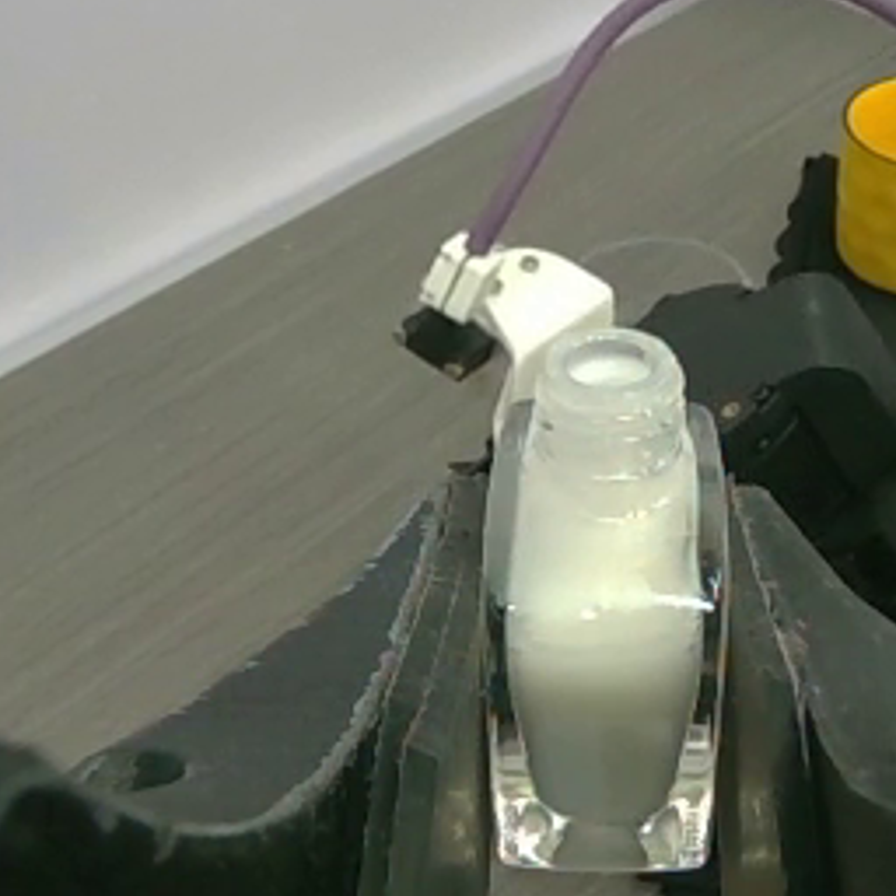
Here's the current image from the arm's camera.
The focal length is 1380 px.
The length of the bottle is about 4.8 cm.
